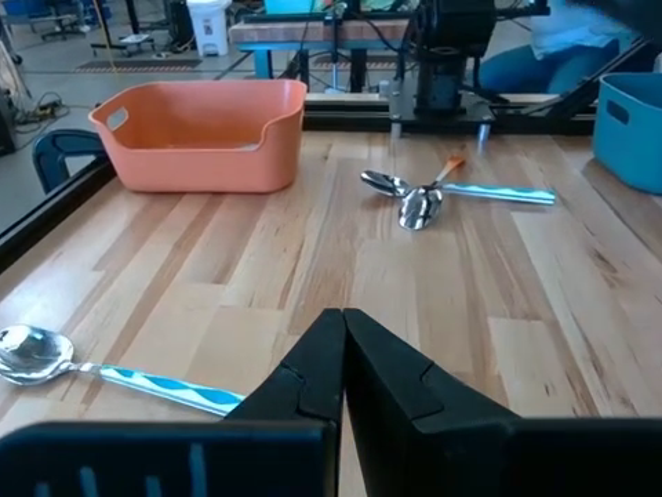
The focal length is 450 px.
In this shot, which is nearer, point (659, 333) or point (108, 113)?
point (659, 333)

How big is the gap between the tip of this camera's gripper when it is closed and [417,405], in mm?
48

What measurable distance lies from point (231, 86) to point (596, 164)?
0.406m

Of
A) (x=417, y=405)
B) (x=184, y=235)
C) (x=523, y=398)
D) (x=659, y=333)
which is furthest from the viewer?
(x=184, y=235)

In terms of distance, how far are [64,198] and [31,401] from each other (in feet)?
0.774

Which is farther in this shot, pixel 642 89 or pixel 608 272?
pixel 642 89

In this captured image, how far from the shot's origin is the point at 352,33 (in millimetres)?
1474

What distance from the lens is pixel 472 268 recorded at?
33.8cm

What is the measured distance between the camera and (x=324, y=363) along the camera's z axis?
0.074 m

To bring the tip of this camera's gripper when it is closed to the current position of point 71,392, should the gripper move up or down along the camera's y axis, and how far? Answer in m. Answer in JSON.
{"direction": "down", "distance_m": 0.062}

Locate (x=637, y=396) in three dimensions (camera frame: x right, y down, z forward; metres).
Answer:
(0.161, 0.078, 0.242)

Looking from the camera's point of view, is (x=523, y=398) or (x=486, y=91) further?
(x=486, y=91)

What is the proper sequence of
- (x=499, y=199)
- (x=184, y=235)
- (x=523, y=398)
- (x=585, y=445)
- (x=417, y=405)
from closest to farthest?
(x=585, y=445) → (x=417, y=405) → (x=523, y=398) → (x=184, y=235) → (x=499, y=199)

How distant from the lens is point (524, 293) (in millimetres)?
313

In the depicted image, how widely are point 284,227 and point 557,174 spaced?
0.288 m

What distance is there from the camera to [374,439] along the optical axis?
7.7 cm

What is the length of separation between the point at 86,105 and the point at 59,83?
923 mm

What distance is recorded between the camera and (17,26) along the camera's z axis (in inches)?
198.66

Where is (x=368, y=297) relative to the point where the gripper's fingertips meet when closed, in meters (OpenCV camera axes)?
(0.022, 0.014, 0.201)

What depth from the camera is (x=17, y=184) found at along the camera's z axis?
97.08 inches

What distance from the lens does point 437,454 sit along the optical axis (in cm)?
5.2

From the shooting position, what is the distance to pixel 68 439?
33mm

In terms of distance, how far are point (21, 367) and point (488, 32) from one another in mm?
542

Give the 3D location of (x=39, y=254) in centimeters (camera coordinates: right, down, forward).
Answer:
(-24.4, 0.5, 35.6)

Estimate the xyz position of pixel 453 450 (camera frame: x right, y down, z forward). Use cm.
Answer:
(1.3, 2.2, 4.8)

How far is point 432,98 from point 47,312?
0.474 m

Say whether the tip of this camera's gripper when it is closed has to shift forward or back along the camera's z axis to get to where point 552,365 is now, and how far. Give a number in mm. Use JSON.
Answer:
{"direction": "forward", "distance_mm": 150}
